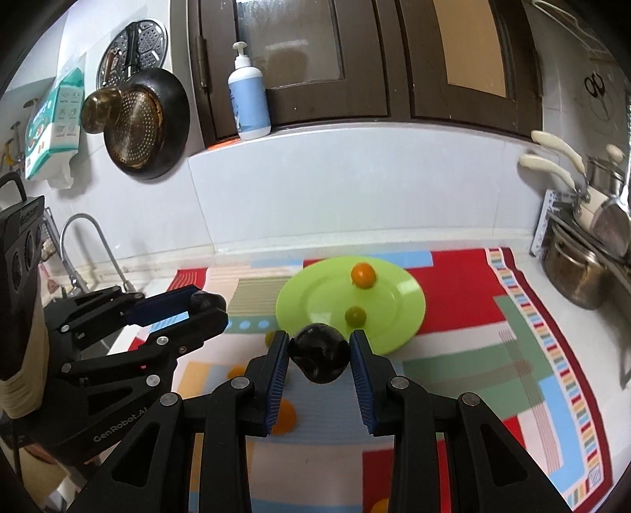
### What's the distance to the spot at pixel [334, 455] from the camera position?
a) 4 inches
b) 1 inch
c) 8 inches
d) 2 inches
c) 8 inches

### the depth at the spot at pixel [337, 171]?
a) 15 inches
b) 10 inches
a) 15 inches

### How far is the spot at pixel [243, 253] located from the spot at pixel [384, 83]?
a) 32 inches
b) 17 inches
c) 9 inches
b) 17 inches

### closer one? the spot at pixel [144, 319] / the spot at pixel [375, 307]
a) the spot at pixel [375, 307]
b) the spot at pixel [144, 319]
b) the spot at pixel [144, 319]

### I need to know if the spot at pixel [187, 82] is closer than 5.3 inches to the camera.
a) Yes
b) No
b) No

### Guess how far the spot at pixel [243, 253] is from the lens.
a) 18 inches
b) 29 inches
a) 18 inches

